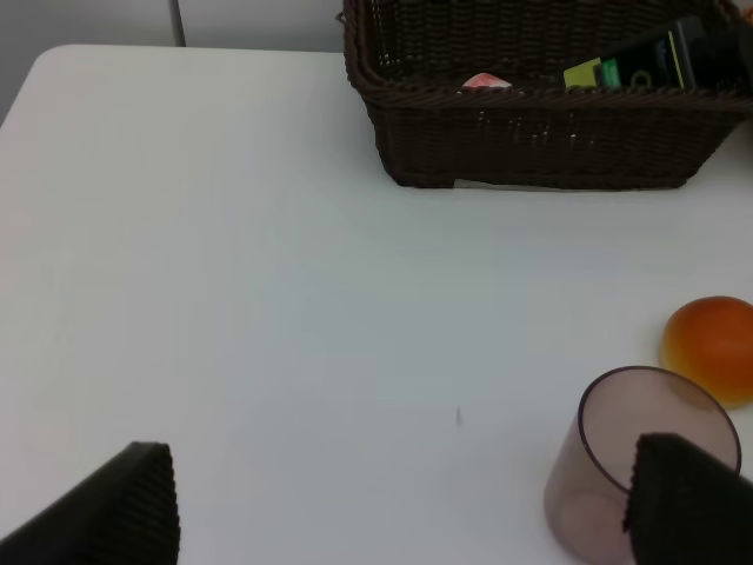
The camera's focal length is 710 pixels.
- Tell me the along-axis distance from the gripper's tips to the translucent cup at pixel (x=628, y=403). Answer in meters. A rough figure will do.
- Close to 0.19 meters.
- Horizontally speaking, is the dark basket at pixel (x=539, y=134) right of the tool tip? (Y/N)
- Y
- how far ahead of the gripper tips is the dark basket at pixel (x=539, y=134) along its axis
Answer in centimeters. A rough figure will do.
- Something like 39 centimeters.
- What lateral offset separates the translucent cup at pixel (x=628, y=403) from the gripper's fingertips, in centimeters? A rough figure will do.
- From here, 11 centimeters to the right.
